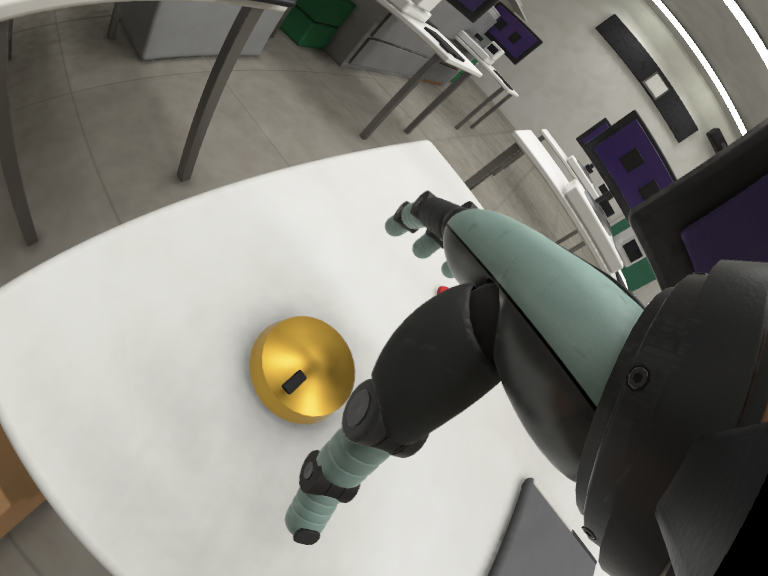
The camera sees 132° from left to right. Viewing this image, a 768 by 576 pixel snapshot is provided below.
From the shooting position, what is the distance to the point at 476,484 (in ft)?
0.94

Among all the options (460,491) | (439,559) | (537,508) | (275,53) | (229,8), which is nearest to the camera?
(439,559)

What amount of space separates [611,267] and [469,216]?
1.77 meters

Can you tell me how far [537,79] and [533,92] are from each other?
283 mm

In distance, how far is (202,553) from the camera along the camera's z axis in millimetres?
130

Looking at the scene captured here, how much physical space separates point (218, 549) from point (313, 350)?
148 millimetres

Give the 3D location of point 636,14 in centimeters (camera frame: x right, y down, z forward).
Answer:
(456.0, -493.9, 325.5)

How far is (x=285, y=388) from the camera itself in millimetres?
190

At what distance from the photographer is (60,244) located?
2.112ft

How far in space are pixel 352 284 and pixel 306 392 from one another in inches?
4.89

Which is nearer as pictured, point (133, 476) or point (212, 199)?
point (133, 476)

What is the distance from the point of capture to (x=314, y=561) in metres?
0.17

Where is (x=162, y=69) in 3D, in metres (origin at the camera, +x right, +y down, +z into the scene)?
(-1.089, -1.075, 1.127)

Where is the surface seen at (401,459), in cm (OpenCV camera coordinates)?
(1.5, 14.2, 25.0)

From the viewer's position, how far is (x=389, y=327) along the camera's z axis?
309mm

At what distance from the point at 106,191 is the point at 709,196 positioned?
1.45 metres

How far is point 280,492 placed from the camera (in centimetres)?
18.1

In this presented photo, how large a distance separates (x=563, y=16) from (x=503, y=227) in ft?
23.54

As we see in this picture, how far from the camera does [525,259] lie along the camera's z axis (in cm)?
7.4

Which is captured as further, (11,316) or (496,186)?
(496,186)

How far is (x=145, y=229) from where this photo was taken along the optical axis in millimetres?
196

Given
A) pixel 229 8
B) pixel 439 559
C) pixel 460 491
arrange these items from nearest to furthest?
1. pixel 439 559
2. pixel 460 491
3. pixel 229 8

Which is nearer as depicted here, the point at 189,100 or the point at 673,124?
the point at 189,100
